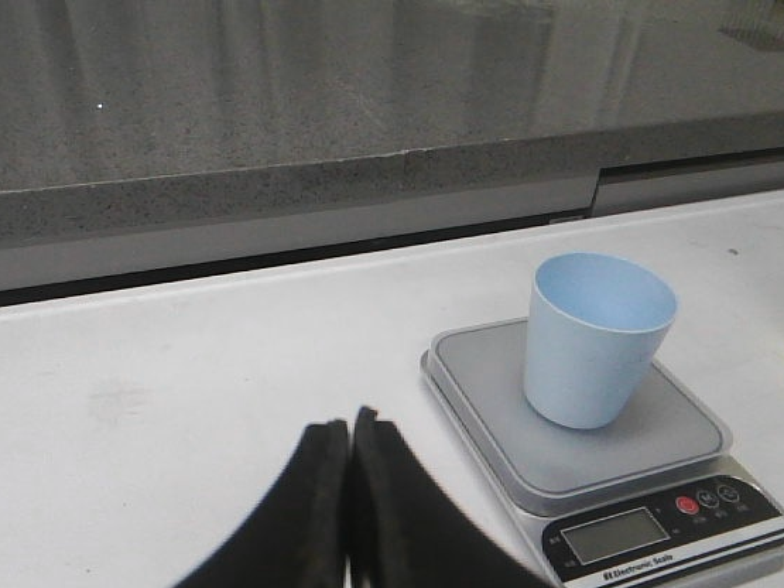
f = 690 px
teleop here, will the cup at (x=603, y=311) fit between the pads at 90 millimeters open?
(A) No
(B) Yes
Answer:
B
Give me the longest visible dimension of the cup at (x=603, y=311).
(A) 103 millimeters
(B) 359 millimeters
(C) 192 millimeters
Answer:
A
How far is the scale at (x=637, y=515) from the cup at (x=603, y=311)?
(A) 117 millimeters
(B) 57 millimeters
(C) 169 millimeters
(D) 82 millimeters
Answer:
A
